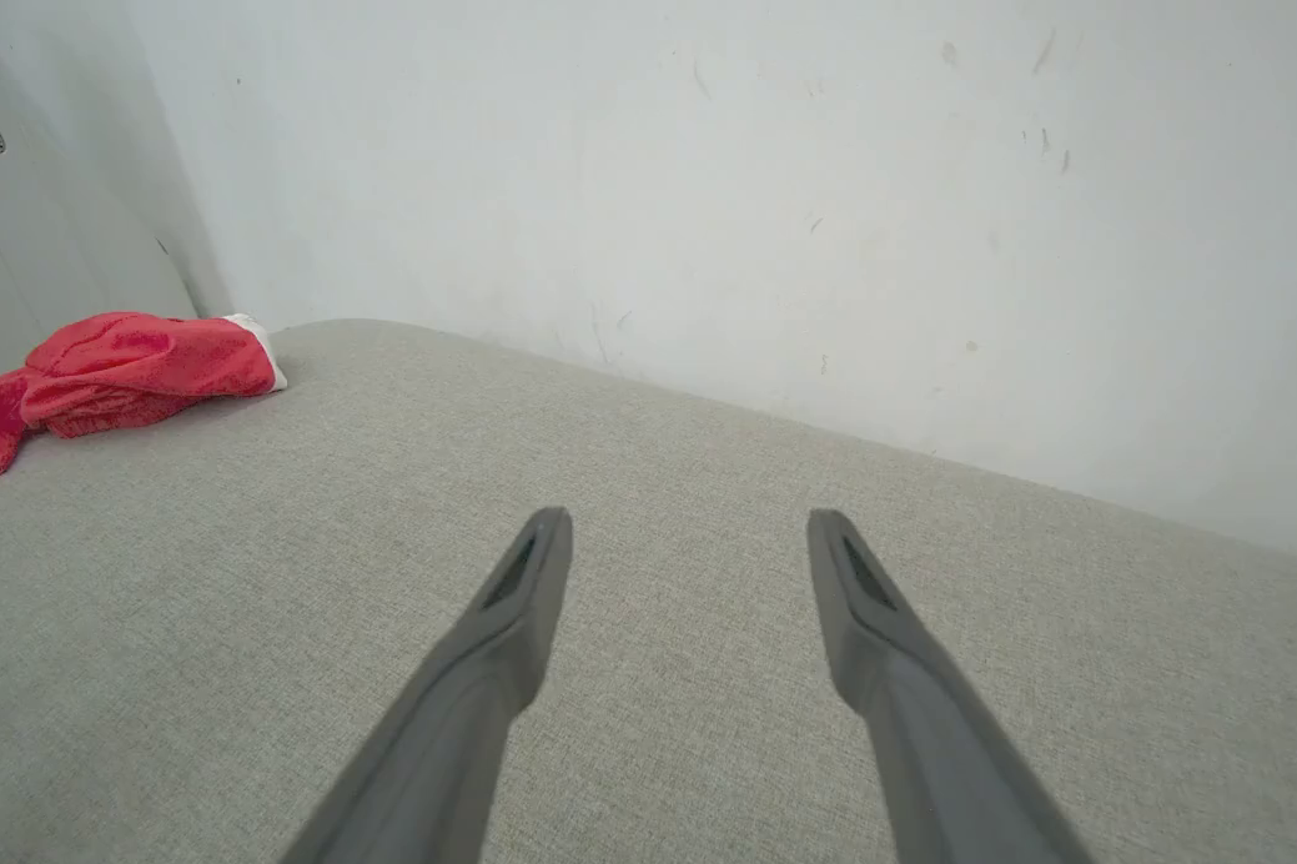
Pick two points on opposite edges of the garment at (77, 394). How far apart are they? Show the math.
Real size ≈ 7.2 cm
Endpoints: (57, 329), (89, 433)
Size in pixels = √((89 − 57)² + (433 − 329)²) = 109 px
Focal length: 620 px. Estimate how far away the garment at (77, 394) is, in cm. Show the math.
Distance = focal length × real size / size in pixels = 620 × 7.2 / 109 = 41.0 cm
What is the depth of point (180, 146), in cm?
86.9
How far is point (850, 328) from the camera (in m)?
0.57
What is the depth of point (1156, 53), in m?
0.39
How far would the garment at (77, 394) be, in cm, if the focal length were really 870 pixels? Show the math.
Distance = focal length × real size / size in pixels = 870 × 7.2 / 109 = 57.5 cm
